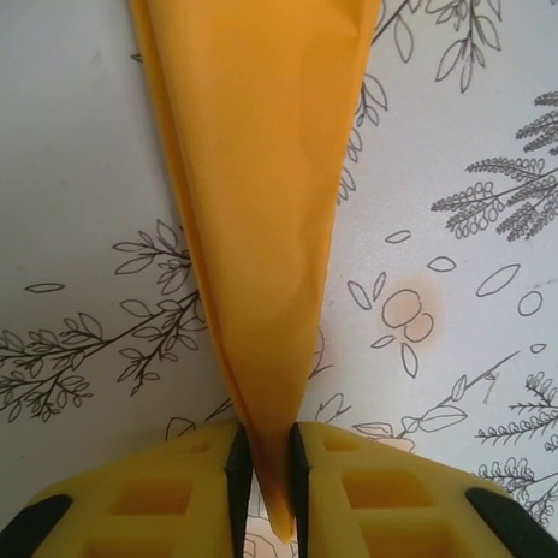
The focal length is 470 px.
> Is the gripper pointing at the paper at pixel (10,95) tightly enough, meaning within 4 cm? (Y/N)
N
> How much more forward travel do the fingers need to be level with the creased orange sheet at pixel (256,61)?
1.1 cm
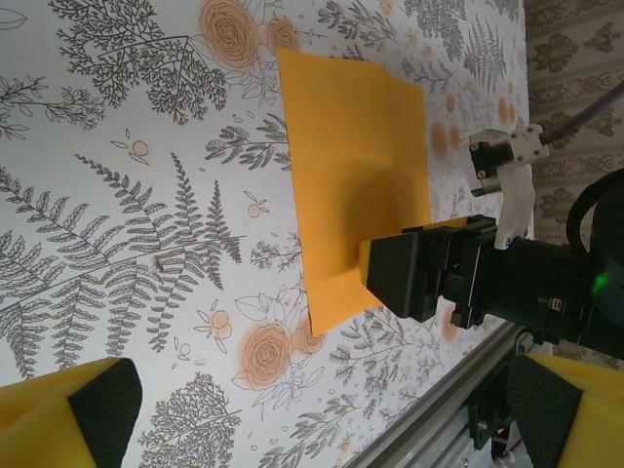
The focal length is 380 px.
> Is the gripper pointing at the orange paper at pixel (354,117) tightly enough, meaning within 5 cm? (Y/N)
Y
> How much more forward travel do the fingers need to be level with the floral cloth at pixel (150,246)?
9.6 cm
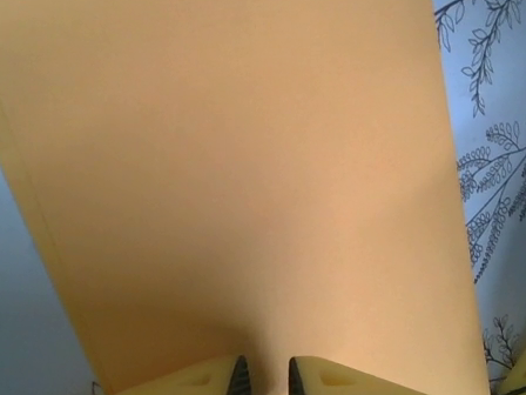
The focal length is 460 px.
> Is the gripper pointing at the paper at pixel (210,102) tightly enough, meaning within 3 cm? (Y/N)
N
> How much more forward travel do the fingers need to be level with the paper?
1.6 cm
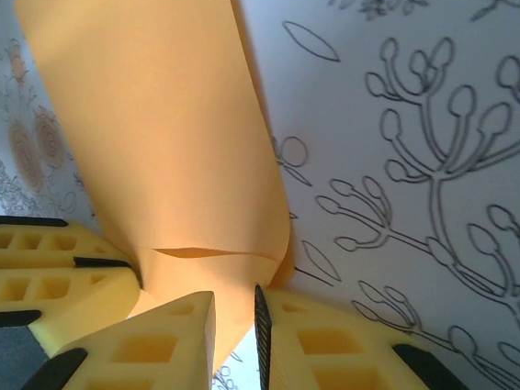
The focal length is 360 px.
> How much more forward travel do the fingers need to be level with the orange paper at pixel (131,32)?
4.0 cm
